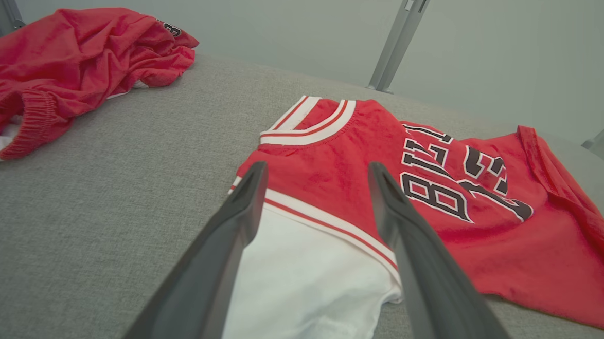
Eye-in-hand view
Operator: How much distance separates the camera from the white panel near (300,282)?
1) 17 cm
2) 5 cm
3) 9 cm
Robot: 1
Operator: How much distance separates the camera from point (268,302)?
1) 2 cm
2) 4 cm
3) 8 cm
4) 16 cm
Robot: 4
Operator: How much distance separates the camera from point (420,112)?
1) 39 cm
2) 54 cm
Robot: 1
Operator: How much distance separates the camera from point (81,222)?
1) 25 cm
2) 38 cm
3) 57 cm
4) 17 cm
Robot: 4
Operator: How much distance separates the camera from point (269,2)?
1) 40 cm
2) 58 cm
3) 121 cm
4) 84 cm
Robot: 2
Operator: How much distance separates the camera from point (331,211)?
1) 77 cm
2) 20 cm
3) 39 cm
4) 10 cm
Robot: 2
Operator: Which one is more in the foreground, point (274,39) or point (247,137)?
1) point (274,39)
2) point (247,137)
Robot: 2
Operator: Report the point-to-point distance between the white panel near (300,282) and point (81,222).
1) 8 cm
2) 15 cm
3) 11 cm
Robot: 2
